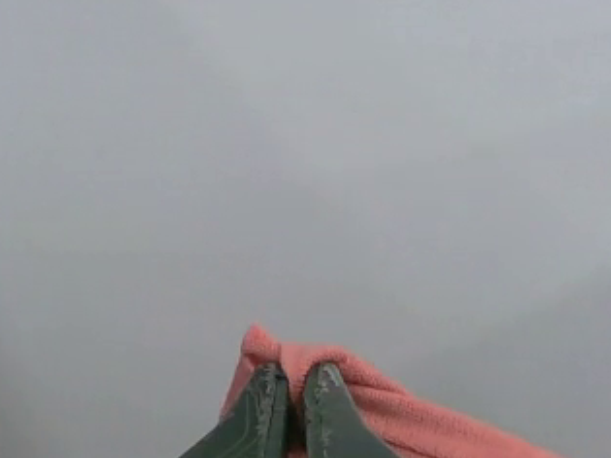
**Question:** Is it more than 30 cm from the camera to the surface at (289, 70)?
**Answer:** Yes

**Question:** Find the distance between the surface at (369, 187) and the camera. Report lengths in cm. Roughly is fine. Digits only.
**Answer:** 66

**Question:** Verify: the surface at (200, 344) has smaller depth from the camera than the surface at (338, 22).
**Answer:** No

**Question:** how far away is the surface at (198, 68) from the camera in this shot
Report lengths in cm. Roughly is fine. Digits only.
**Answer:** 60

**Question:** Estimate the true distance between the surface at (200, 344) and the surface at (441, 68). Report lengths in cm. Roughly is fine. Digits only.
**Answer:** 33

